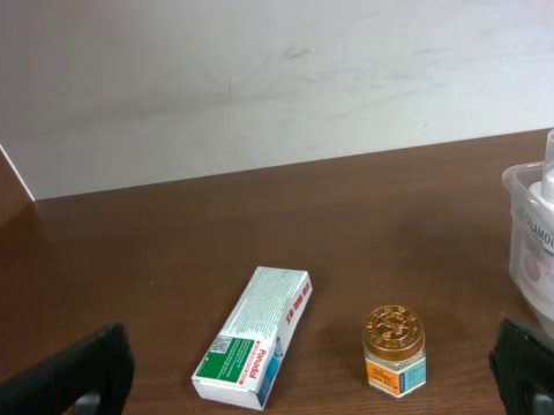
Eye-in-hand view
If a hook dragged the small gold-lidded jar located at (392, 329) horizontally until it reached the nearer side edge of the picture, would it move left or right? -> Right.
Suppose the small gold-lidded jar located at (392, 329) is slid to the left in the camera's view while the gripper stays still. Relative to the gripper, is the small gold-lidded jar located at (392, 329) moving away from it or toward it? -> Toward it.
